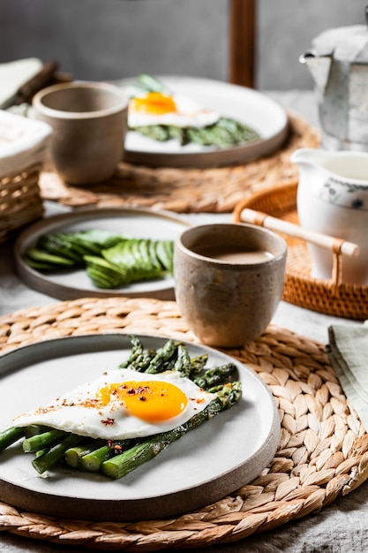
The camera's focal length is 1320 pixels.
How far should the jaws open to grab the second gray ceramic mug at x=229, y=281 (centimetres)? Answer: 8.8 centimetres
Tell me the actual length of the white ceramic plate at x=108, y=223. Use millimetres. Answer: 172 millimetres
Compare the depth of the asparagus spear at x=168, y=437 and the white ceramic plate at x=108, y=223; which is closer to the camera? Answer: the asparagus spear
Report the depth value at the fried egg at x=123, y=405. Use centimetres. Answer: 94.0 centimetres
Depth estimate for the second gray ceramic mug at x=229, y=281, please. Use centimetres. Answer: 104.0 centimetres
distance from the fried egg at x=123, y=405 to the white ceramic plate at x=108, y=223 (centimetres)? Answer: 40.9 centimetres
